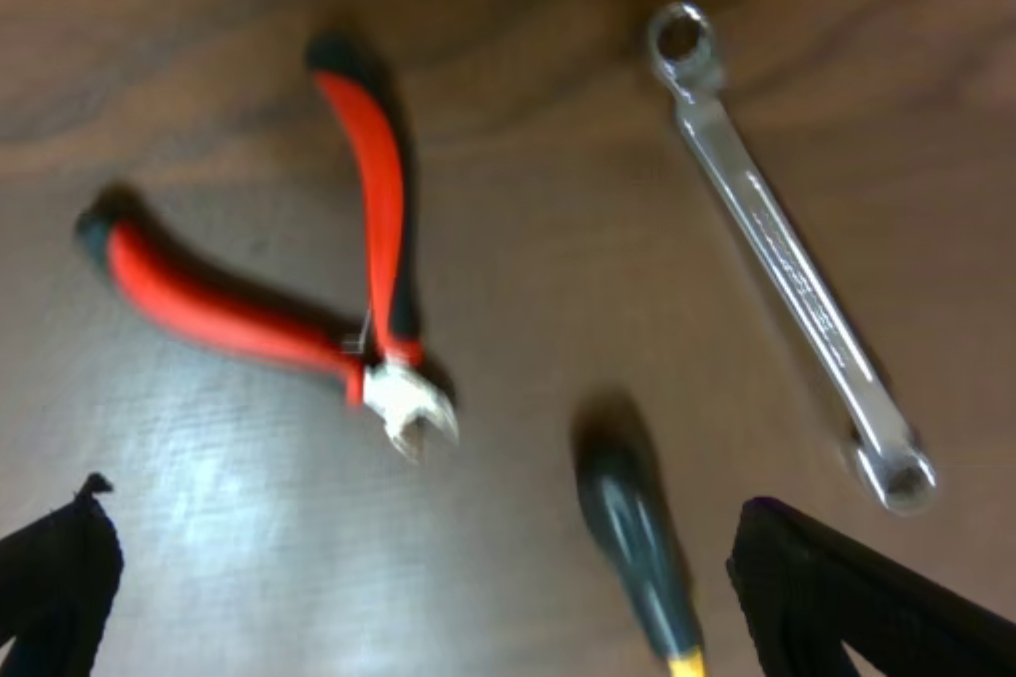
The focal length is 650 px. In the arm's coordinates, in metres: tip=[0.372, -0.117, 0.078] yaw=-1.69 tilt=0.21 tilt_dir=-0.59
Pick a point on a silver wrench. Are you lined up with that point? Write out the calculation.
Silver wrench: at (897, 470)
Going straight down, the gripper lands at: (390, 374)
Gap right in the picture ≈ 0.156 m
Gap up in the picture ≈ -0.037 m
Picture right, in the arm's axes = (cos(yaw), sin(yaw)) = (cos(-1.69), sin(-1.69)) = (-0.119, -0.993)
Picture up, in the arm's axes = (-sin(yaw), cos(yaw)) = (0.993, -0.119)
Move = gap right × picture right + gap up × picture up = 0.156 × (-0.119, -0.993) + (-0.037) × (0.993, -0.119) = (-0.055, -0.151) m
Target = tip + move = (0.372, -0.117) + (-0.055, -0.151) = (0.317, -0.268) m
Distance to move = √((-0.055)² + (-0.151)²) = 0.161 m
Lined up (within 0.02 m)? 0.161 ≥ 0.02, so no
